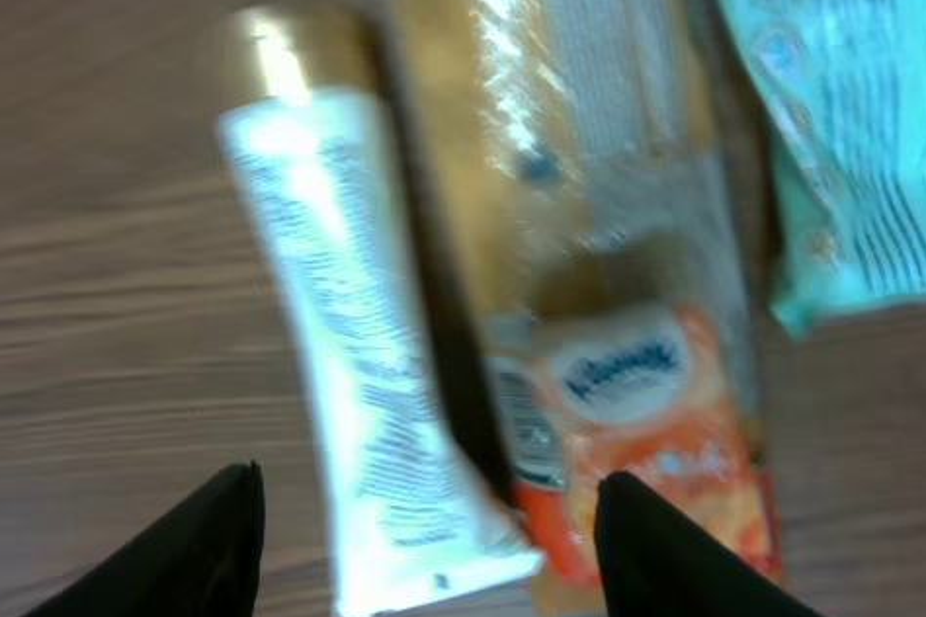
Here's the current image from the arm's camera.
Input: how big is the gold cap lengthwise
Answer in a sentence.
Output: I'd say 1.7 in.
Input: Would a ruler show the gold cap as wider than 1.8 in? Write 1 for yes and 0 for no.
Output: 0
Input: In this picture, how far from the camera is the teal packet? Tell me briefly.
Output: 6.3 in or so.
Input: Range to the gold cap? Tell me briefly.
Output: Around 6.8 in.
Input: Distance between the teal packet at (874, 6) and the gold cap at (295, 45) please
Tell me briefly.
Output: Approximately 5.9 in.
